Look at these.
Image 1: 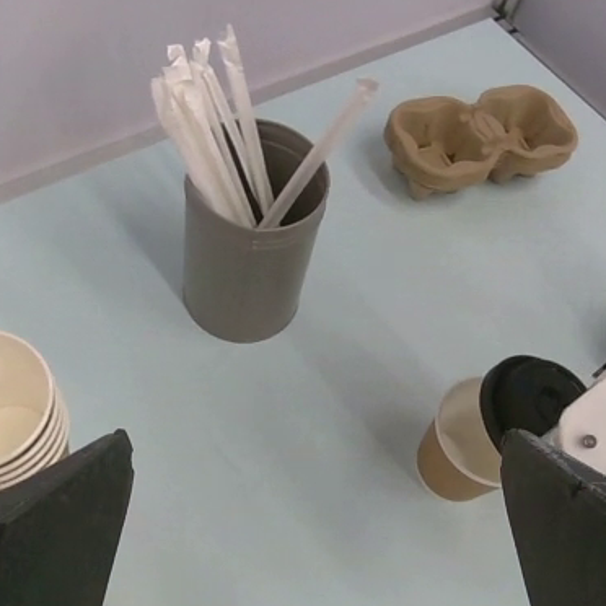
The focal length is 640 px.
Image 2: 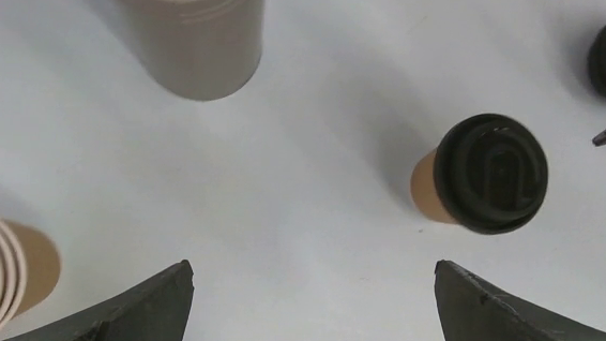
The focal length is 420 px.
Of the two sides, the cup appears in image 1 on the right.
